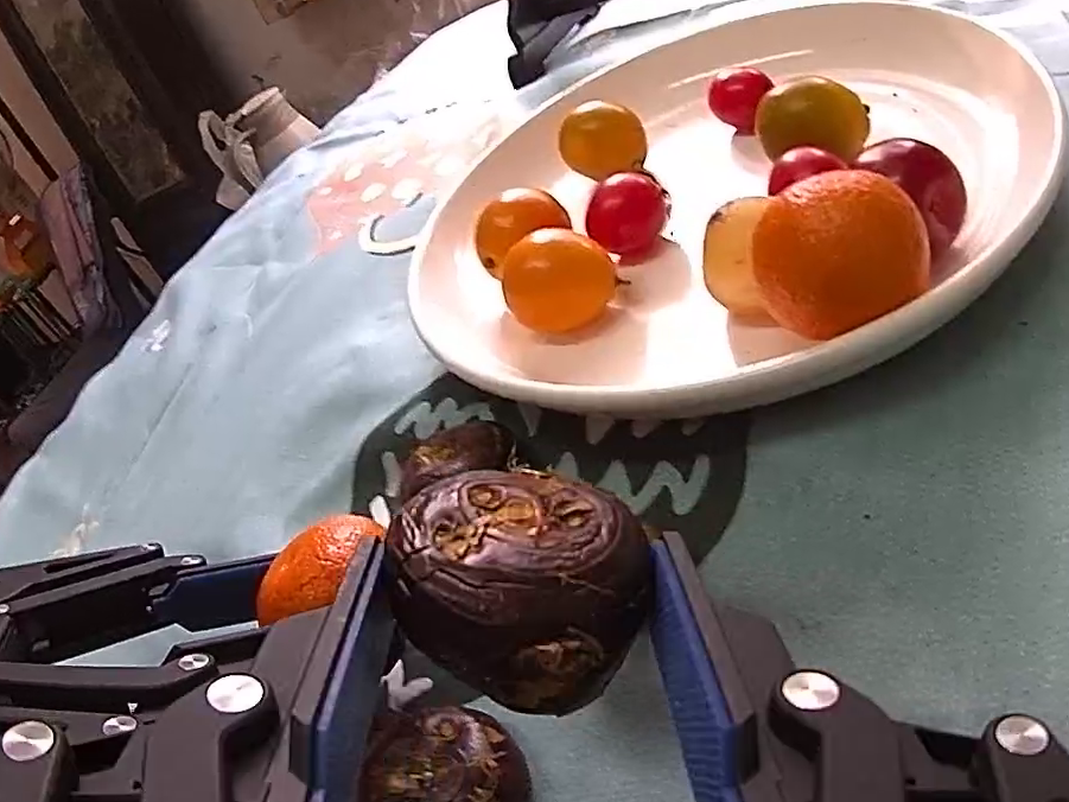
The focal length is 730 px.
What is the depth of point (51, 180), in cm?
188.1
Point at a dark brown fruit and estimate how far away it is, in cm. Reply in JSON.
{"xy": [519, 578], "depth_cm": 10.3}
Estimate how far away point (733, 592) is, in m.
0.17
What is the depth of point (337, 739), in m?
0.07
